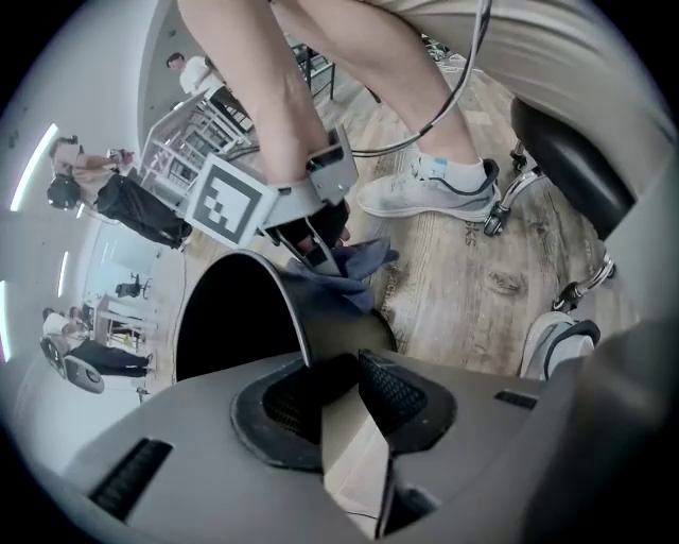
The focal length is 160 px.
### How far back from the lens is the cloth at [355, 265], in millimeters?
206 mm

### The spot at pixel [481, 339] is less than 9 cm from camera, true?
no

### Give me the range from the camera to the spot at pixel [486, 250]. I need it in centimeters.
24.2 cm

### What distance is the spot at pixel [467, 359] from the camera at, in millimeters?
209 mm

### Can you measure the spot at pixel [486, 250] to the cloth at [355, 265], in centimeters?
26.2 cm

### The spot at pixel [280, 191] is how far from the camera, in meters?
0.120 m

